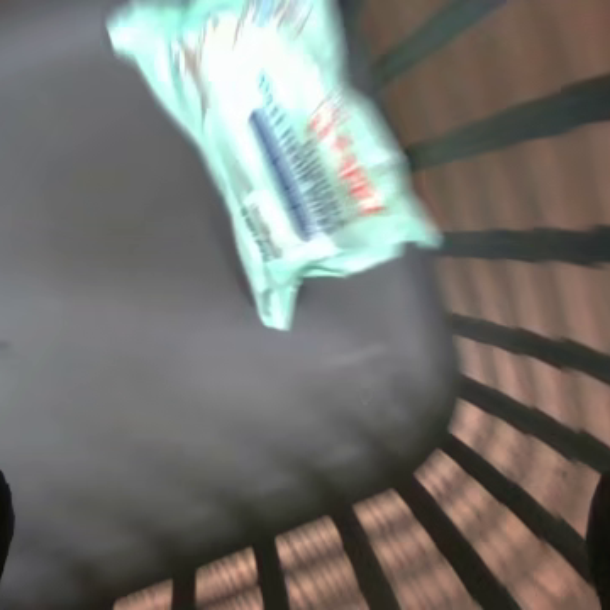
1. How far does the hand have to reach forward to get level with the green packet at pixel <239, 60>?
Something like 141 mm.
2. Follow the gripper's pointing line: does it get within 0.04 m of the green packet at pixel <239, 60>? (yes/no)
no
